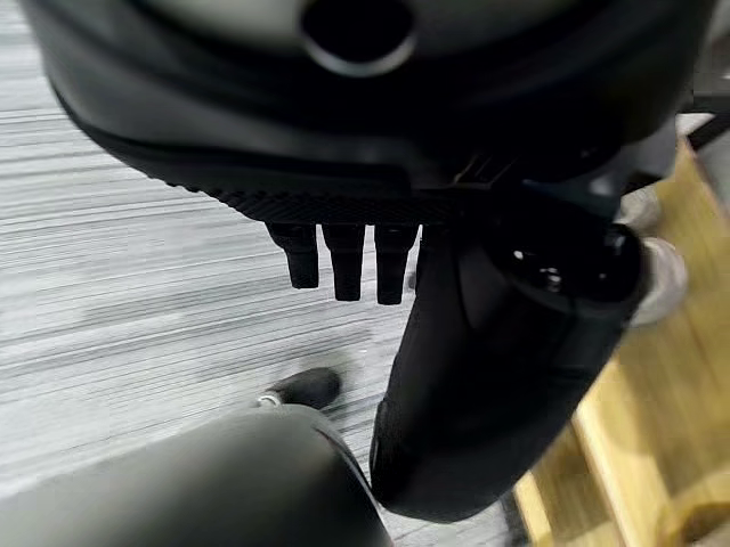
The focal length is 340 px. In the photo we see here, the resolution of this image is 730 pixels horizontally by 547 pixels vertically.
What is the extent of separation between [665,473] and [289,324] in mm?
528

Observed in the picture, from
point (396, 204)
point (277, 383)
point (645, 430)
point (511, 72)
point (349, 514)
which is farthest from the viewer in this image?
point (277, 383)

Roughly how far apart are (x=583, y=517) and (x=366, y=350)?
0.390 metres

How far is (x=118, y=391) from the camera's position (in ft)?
1.638

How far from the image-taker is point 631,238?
58mm

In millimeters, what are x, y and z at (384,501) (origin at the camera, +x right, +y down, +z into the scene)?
(1, 55, 88)

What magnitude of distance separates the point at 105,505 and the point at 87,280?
1.953 feet

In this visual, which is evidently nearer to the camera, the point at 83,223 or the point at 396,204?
the point at 396,204

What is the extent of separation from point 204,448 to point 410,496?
0.049 metres

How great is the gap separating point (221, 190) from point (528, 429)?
7.1cm

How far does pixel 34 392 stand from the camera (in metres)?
0.475

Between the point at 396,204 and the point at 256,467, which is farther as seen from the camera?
the point at 256,467

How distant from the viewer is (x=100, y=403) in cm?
49.1

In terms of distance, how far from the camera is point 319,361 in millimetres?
570

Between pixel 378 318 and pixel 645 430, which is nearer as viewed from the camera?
pixel 645 430

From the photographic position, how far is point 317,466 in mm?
91

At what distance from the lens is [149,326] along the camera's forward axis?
1.738 ft

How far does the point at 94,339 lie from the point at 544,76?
0.654m

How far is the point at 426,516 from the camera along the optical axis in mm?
84

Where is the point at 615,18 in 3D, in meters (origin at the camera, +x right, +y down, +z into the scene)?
(0.027, -0.031, 0.039)

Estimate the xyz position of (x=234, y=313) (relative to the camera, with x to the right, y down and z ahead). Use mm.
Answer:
(-242, 44, 561)

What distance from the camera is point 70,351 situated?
1.633 ft

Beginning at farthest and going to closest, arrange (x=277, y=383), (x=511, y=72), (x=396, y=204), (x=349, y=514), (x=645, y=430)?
(x=277, y=383) → (x=645, y=430) → (x=349, y=514) → (x=396, y=204) → (x=511, y=72)
